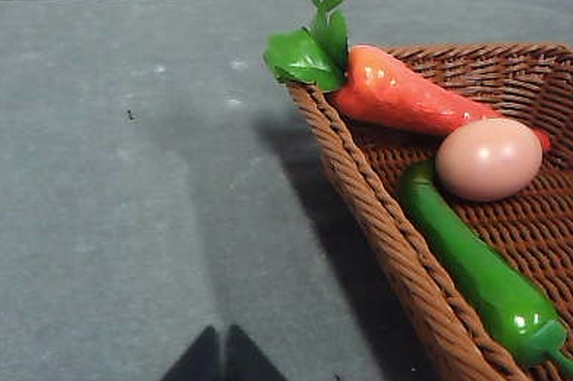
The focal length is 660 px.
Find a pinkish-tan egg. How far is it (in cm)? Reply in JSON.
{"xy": [490, 158], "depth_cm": 34.6}
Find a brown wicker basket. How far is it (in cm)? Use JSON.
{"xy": [564, 257], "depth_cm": 33.0}
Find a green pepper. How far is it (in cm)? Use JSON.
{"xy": [484, 273], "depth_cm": 27.4}
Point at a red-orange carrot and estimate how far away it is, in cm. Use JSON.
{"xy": [411, 95], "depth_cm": 37.3}
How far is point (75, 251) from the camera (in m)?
0.345
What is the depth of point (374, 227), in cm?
26.3
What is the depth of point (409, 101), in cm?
37.4
